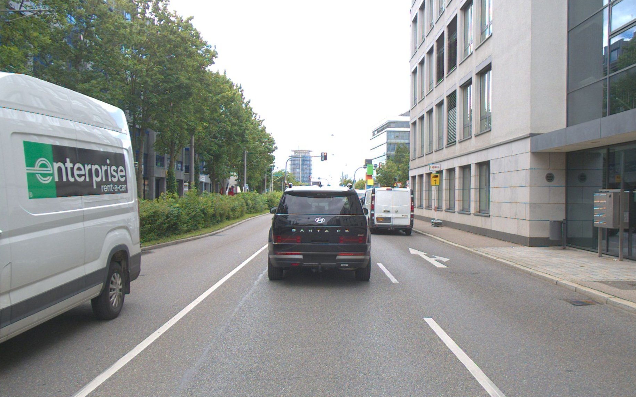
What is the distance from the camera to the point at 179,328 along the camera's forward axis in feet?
22.1

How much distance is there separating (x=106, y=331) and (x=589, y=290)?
746cm

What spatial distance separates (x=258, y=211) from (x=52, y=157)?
141 ft

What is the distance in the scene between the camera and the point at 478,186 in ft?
76.1

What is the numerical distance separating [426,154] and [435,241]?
14.2 meters

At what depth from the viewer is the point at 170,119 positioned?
3686 cm

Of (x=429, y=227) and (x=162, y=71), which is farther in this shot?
(x=162, y=71)

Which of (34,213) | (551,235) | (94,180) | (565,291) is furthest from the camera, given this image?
(551,235)

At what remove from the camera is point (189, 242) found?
20.2m

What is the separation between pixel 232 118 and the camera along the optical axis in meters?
58.0

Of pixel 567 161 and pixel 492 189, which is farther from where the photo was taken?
pixel 492 189

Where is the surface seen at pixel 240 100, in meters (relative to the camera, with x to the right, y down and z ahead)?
(-7.98, -9.69, 58.31)

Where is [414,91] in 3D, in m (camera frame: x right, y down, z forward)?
(6.80, -7.18, 39.42)

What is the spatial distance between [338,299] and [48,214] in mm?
4698

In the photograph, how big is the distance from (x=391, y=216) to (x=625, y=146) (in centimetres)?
996

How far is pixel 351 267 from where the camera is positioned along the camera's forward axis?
30.6 ft

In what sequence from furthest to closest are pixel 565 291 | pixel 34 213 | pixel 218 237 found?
pixel 218 237 > pixel 565 291 > pixel 34 213

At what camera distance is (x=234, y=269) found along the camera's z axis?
1217 cm

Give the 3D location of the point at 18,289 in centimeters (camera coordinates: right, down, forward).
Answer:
(-267, 77, 506)

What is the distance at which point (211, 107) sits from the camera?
50.1 meters

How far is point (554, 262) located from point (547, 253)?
2.39 metres

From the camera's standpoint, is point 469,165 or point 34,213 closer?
point 34,213

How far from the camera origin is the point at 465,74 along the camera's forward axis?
81.7 feet
